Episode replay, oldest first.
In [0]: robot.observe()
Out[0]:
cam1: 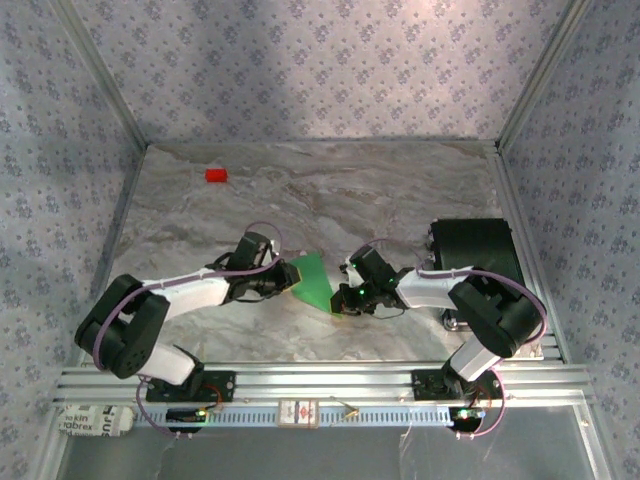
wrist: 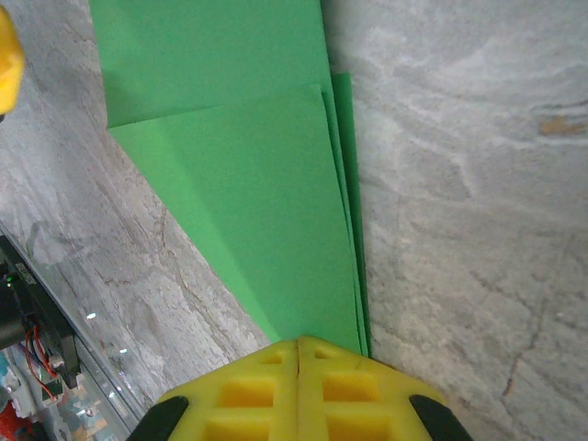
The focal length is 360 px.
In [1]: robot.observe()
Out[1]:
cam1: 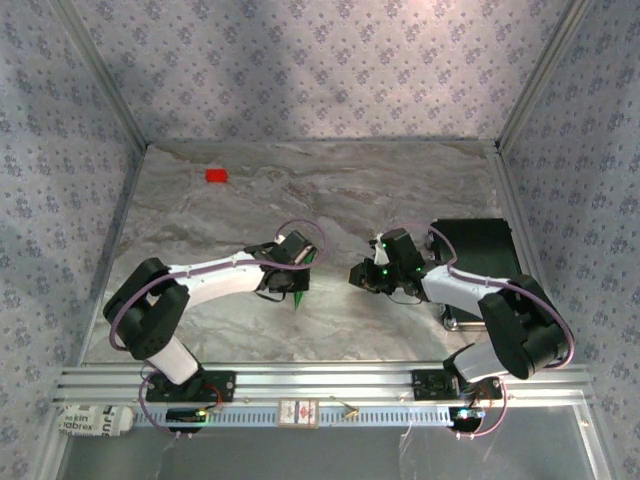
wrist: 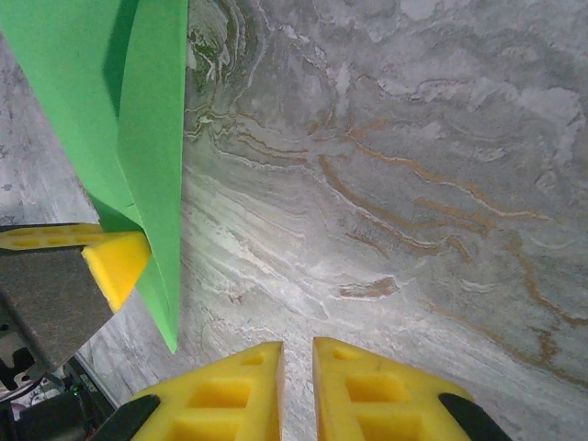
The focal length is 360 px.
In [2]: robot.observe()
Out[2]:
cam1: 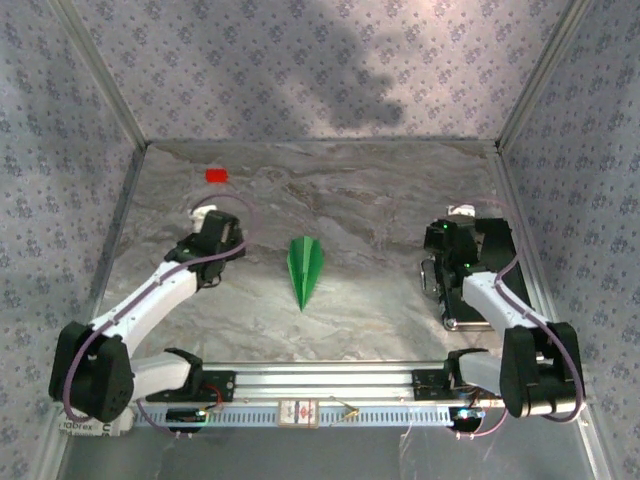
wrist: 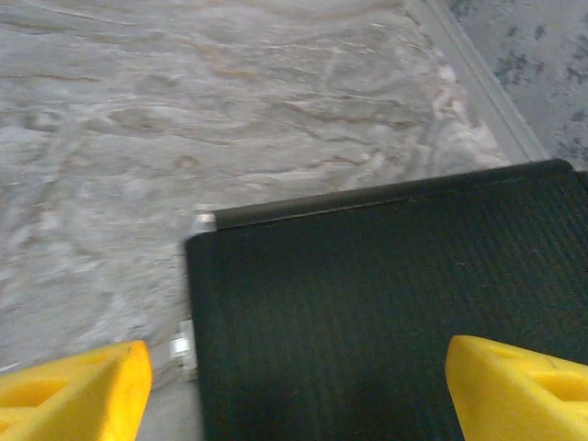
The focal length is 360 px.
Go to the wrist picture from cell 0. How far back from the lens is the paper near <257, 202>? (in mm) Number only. 89
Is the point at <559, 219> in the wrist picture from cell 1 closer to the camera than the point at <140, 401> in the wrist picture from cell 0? yes
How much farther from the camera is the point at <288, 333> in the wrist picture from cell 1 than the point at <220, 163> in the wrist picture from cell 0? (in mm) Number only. 63
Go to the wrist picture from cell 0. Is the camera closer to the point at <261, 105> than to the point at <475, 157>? no
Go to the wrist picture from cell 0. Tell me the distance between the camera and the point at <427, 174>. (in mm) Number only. 61
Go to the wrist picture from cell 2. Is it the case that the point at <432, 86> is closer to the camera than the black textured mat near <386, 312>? no
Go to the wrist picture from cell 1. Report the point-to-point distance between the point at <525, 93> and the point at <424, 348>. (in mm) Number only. 77
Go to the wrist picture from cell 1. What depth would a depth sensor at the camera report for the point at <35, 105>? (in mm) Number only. 423
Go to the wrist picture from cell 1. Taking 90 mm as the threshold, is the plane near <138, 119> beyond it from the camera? yes
